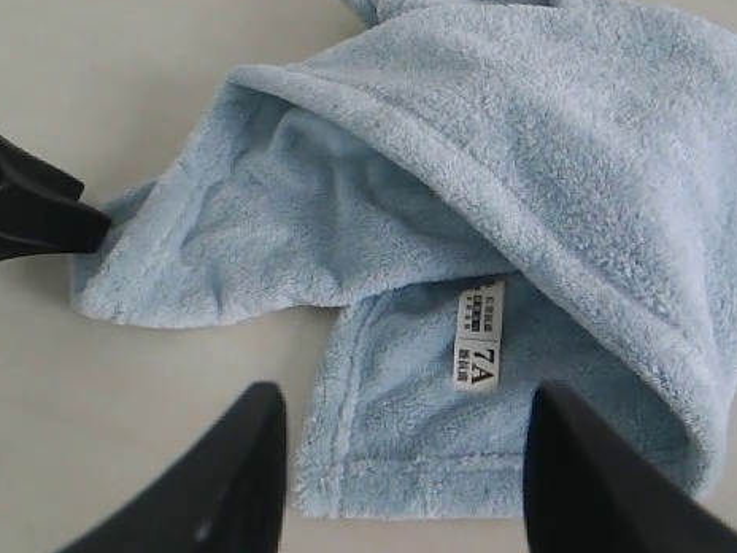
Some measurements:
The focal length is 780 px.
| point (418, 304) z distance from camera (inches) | 15 |
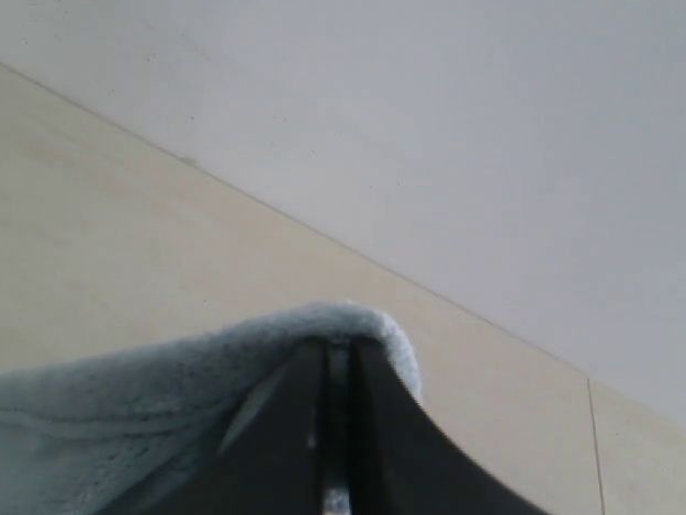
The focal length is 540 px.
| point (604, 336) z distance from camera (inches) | 27 |
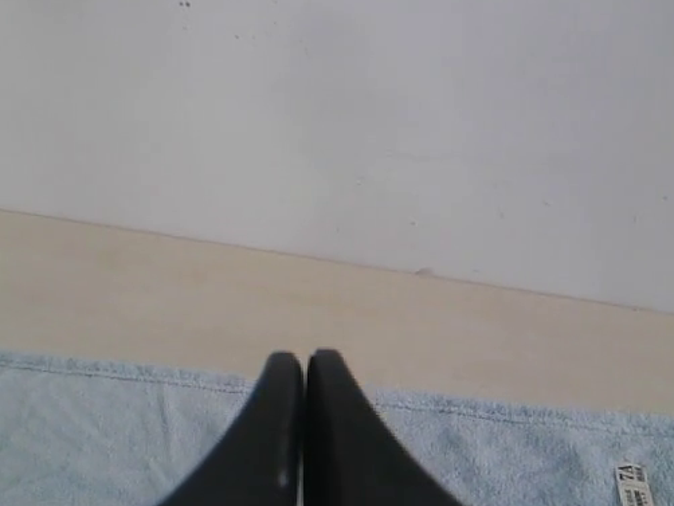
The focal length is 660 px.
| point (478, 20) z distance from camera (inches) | 25 |
